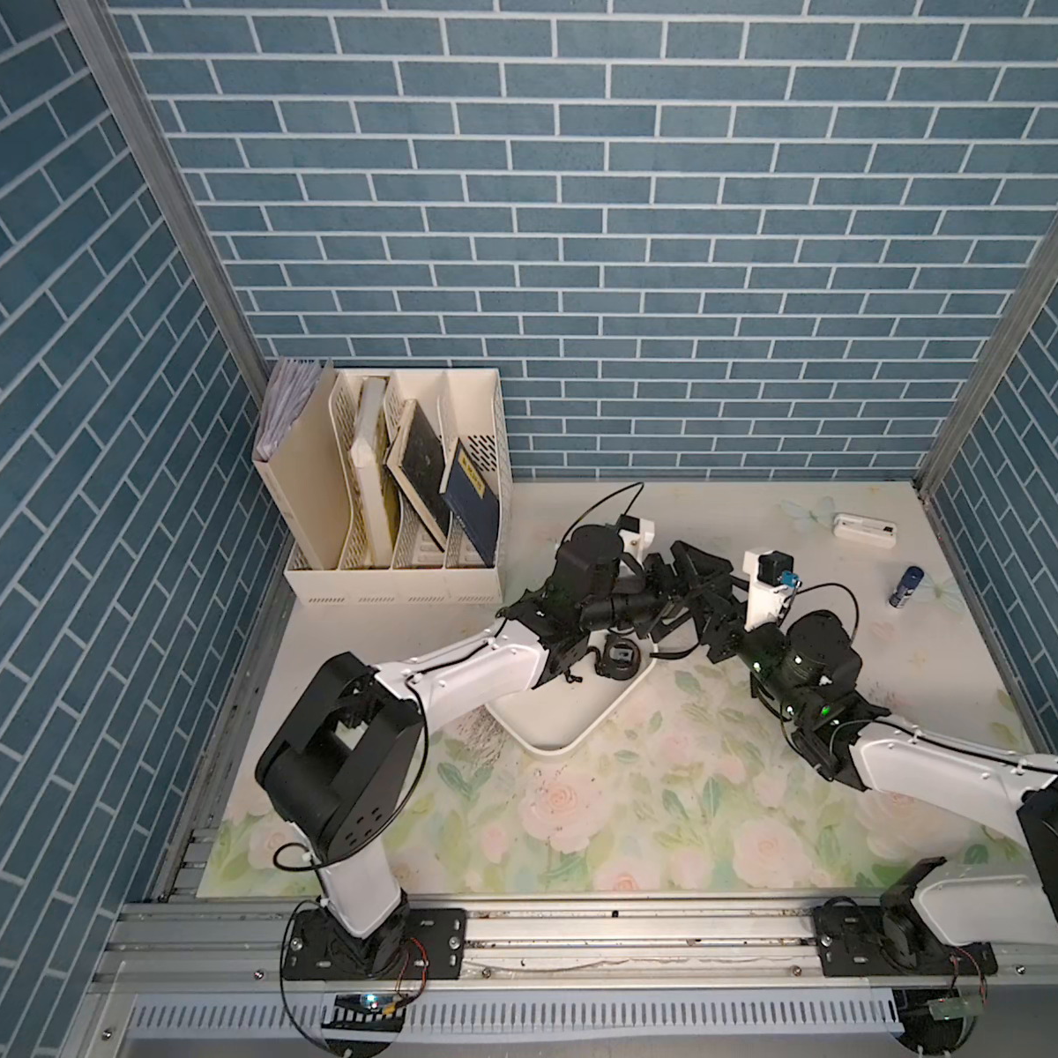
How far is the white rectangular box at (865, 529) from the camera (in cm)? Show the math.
Actual size ~ 11.5 cm
Edge pixels: (833, 522), (897, 536)
Size in pixels = sqrt((897 - 833)**2 + (536 - 522)**2) = 66 px
Focal length ~ 650 px
Distance from the camera = focal length * actual size / size in pixels = 650 * 11.5 / 66 = 113.3 cm
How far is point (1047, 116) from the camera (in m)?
0.80
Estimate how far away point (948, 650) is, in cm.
101.8
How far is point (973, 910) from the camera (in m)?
0.58
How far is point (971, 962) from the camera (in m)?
0.72
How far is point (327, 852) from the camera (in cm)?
45.8
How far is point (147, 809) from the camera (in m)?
0.82
